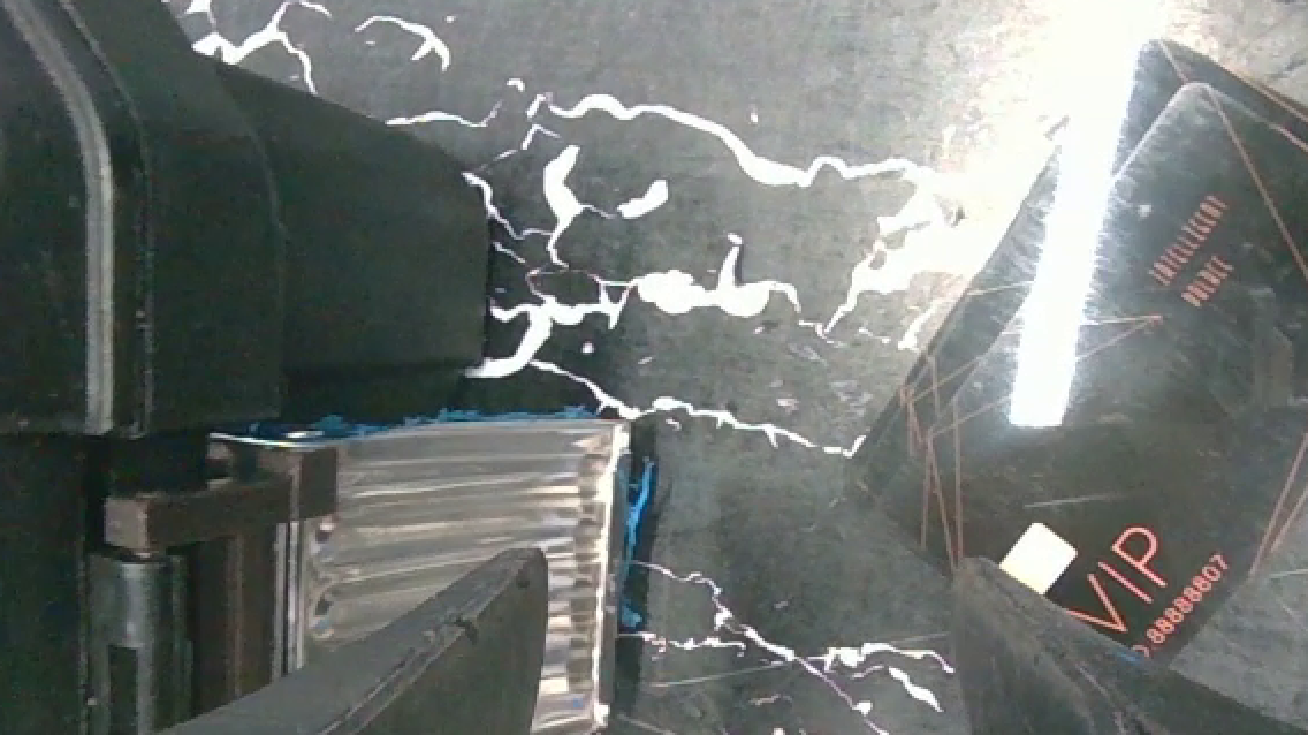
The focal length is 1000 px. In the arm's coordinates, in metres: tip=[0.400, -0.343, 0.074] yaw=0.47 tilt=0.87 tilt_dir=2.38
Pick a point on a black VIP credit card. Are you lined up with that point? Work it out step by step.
Black VIP credit card: pixel (1212, 309)
Spot straight below the gripper: (842, 531)
Gap right in the image: about 0.066 m
Gap up in the image: about 0.041 m
Image right, in the arm's axes = (cos(yaw), sin(yaw)) = (cos(0.47), sin(0.47)) = (0.892, 0.453)
Image up, in the arm's axes = (-sin(yaw), cos(yaw)) = (-0.453, 0.892)
Move = gap right * image right + gap up * image up = 0.066 * (0.892, 0.453) + 0.041 * (-0.453, 0.892) = (0.040, 0.066) m
Goal = tip + move = (0.400, -0.343) + (0.040, 0.066) = (0.440, -0.277) m
Distance to move = sqrt(0.040^2 + 0.066^2) = 0.077 m
Lined up (within 0.02 m)? 0.077 >= 0.02, so no
